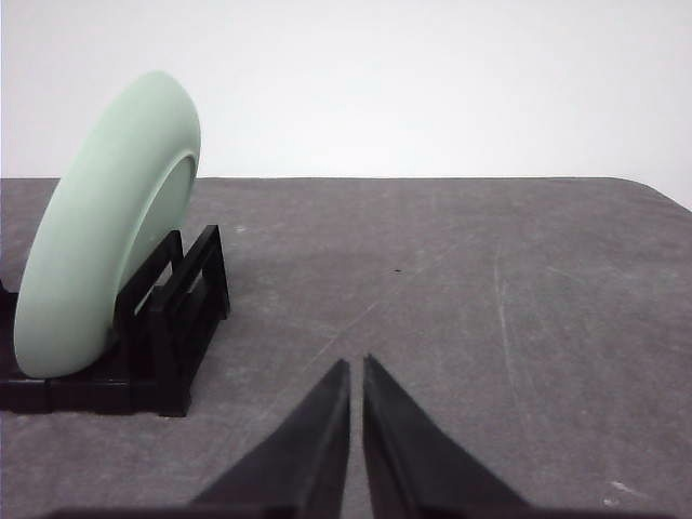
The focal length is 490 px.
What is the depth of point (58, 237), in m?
0.218
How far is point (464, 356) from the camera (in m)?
0.354
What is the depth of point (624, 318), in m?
0.398
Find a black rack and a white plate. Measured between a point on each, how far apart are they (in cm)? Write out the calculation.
Black rack: pixel (164, 324), depth: about 27.3 cm
White plate: pixel (121, 197), depth: about 23.3 cm
Gap in the image plane: about 6.6 cm
Depth gap = 27.3 - 23.3 = 4.0 cm
Distance = sqrt(gap in the image plane^2 + depth gap^2) = sqrt(6.6^2 + 4.0^2) = 7.7 cm
